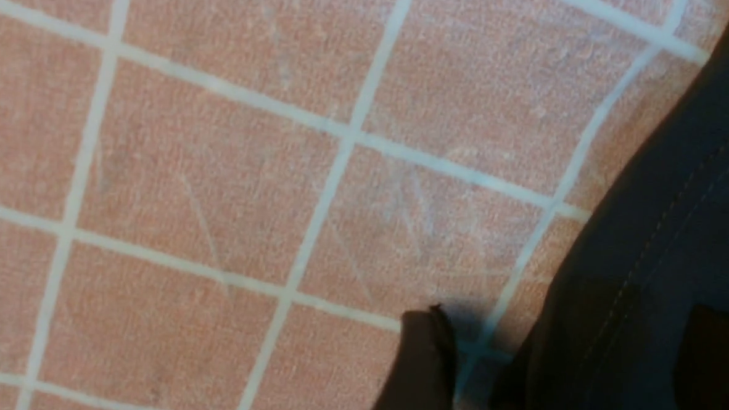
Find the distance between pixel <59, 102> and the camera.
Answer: About 10.5 centimetres
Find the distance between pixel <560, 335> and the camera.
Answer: About 12.2 centimetres
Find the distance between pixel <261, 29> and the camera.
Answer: About 10.5 centimetres
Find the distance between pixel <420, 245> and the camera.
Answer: About 12.2 centimetres
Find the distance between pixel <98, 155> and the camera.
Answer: About 10.9 centimetres
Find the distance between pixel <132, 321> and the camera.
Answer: About 12.1 centimetres
